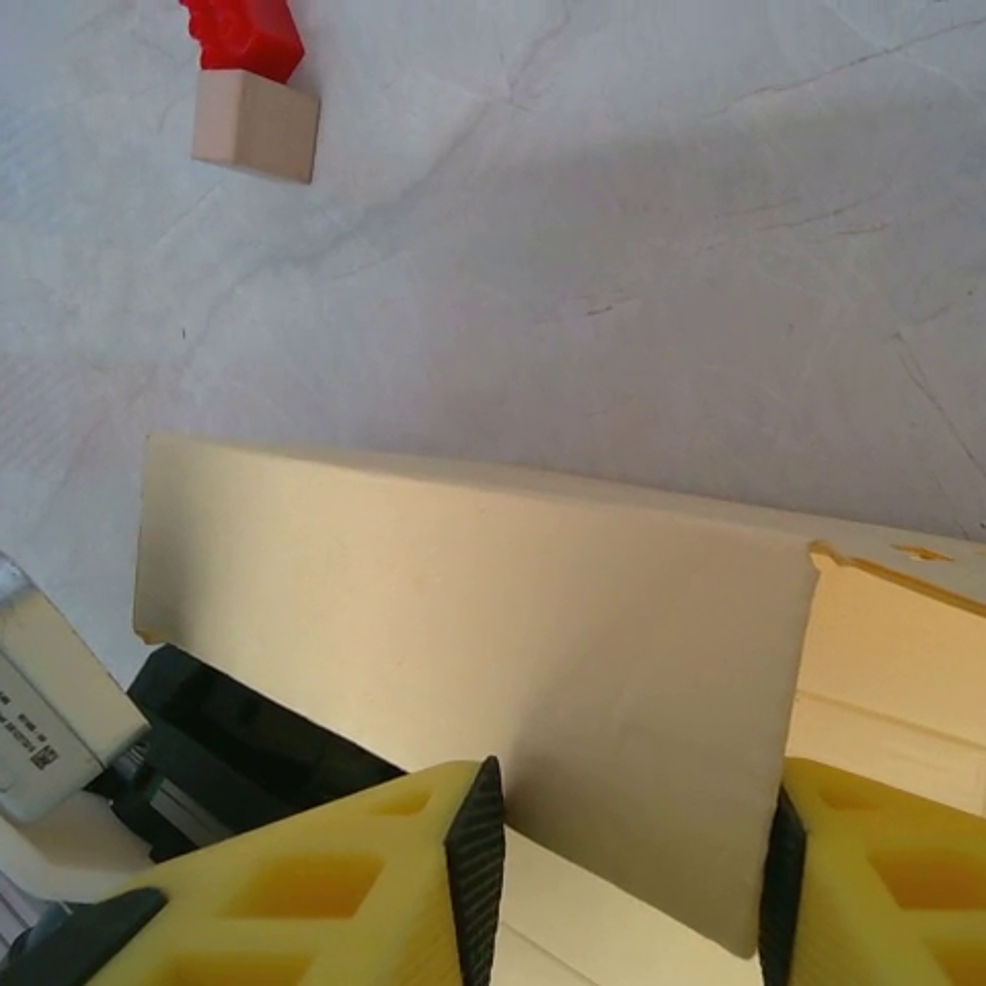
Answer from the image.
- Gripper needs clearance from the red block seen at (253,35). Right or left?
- Right
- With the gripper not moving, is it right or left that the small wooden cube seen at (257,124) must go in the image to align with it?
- Right
